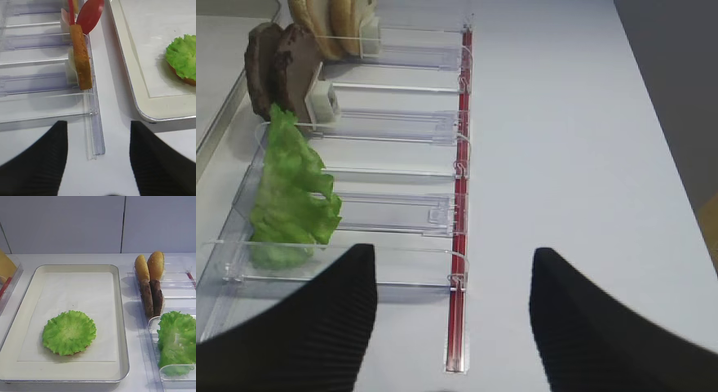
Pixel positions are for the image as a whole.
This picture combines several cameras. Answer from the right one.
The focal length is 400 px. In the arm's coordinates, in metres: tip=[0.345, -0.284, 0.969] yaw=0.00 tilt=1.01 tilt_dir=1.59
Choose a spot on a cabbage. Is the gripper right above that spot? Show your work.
Cabbage: at (289, 196)
Spot straight below the gripper: (464, 378)
Gap right in the image ~ -0.117 m
Gap up in the image ~ 0.102 m
Image right, in the arm's axes = (cos(yaw), sin(yaw)) = (cos(0.00), sin(0.00)) = (1.000, 0.000)
Image up, in the arm's axes = (-sin(yaw), cos(yaw)) = (0.000, 1.000)
Move = gap right * image right + gap up * image up = -0.117 * (1.000, 0.000) + 0.102 * (0.000, 1.000) = (-0.117, 0.102) m
Goal = tip + move = (0.345, -0.284) + (-0.117, 0.102) = (0.228, -0.182) m
Length of the move = sqrt((-0.117)**2 + 0.102**2) = 0.155 m
Lined up (within 0.02 m)? 0.155 >= 0.02, so no
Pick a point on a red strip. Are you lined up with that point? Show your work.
Red strip: at (459, 204)
Spot straight below the gripper: (464, 378)
Gap right in the image ~ -0.003 m
Gap up in the image ~ 0.137 m
Image right, in the arm's axes = (cos(yaw), sin(yaw)) = (cos(0.00), sin(0.00)) = (1.000, 0.000)
Image up, in the arm's axes = (-sin(yaw), cos(yaw)) = (0.000, 1.000)
Move = gap right * image right + gap up * image up = -0.003 * (1.000, 0.000) + 0.137 * (0.000, 1.000) = (-0.003, 0.137) m
Goal = tip + move = (0.345, -0.284) + (-0.003, 0.137) = (0.342, -0.147) m
Length of the move = sqrt((-0.003)**2 + 0.137**2) = 0.137 m
Lined up (within 0.02 m)? 0.137 >= 0.02, so no
